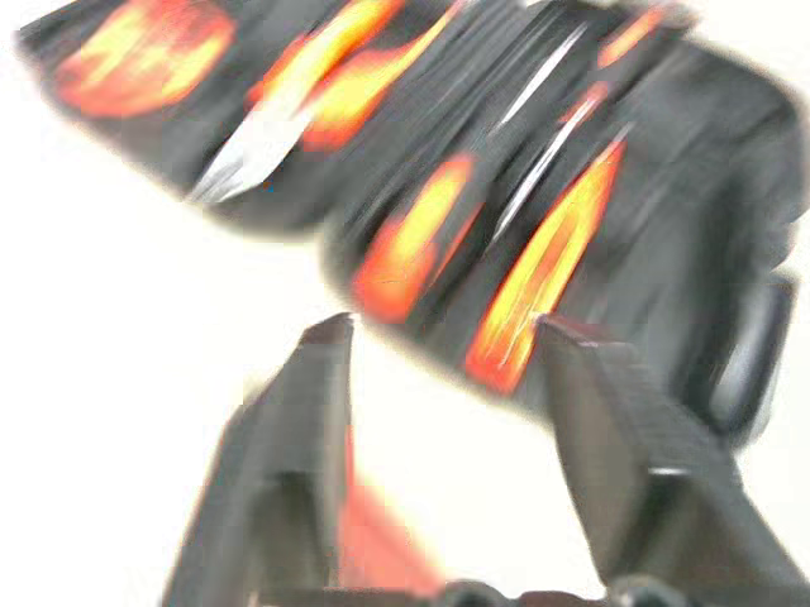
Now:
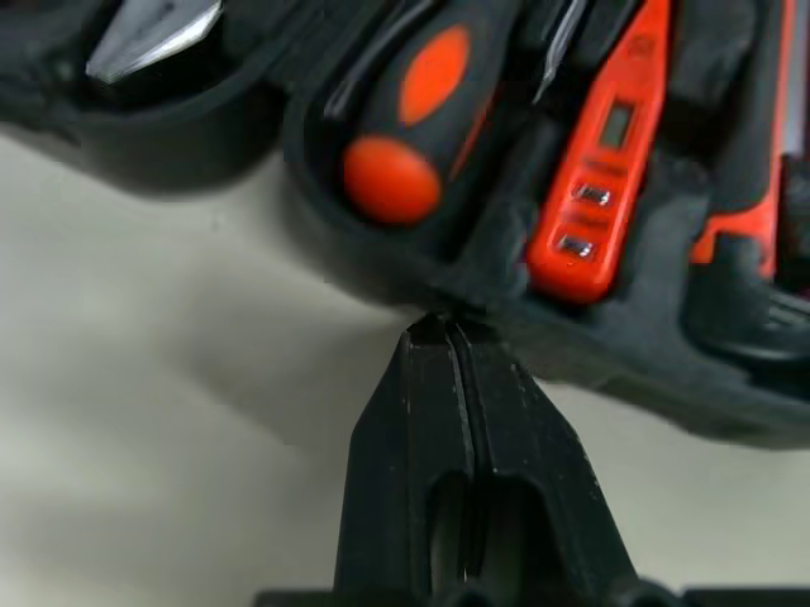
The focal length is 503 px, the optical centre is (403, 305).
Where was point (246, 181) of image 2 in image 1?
[305, 248]
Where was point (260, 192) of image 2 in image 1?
[313, 257]
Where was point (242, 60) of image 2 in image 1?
[316, 172]
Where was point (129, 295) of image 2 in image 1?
[221, 311]
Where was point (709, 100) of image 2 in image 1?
[624, 237]
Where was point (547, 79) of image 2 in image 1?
[514, 208]
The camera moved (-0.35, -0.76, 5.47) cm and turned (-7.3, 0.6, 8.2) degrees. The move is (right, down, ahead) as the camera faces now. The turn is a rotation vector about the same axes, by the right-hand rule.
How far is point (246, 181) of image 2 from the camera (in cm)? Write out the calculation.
Match in image 1: (305, 248)
Lens distortion: small
With the camera's turn undone = (305, 248) rotated by (7.3, -0.6, -8.2) degrees = (285, 197)
Parallax in x = 285 - 246 = 39 px
Pixels from centre = 285 - 403 = -118 px
Depth = (focal length * move right - pixels from centre * move ahead) / parallax = (503 * (-0.35) - (-118) * 5.47) / 39 = (-176.05 - (-645.46)) / 39 = 469.41 / 39 = 12.0 cm
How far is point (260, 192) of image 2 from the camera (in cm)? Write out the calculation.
Match in image 1: (313, 257)
Lens distortion: small
With the camera's turn undone = (313, 257) rotated by (7.3, -0.6, -8.2) degrees = (295, 205)
Parallax in x = 295 - 260 = 35 px
Pixels from centre = 295 - 403 = -108 px
Depth = (focal length * move right - pixels from centre * move ahead) / parallax = (503 * (-0.35) - (-108) * 5.47) / 35 = (-176.05 - (-590.76)) / 35 = 414.71 / 35 = 11.8 cm
